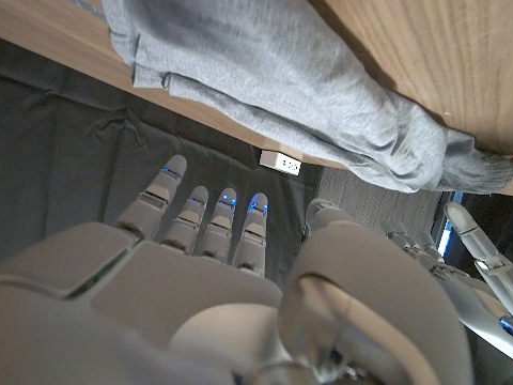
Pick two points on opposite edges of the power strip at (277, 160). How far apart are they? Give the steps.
True size ≈ 14.2 cm
Opposite edges: (260, 155), (299, 168)
Size in pixels = √((299 − 260)² + (168 − 155)²) = 41 px
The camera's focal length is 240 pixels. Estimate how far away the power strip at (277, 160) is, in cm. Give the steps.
Depth = focal length × true size / size in pixels = 240 × 14.2 / 41 = 83.1 cm
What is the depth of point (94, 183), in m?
0.471
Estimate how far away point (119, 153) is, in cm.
49.0
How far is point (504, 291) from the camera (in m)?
0.243
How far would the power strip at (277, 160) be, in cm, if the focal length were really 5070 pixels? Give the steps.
Depth = focal length × true size / size in pixels = 5070 × 14.2 / 41 = 1756.0 cm
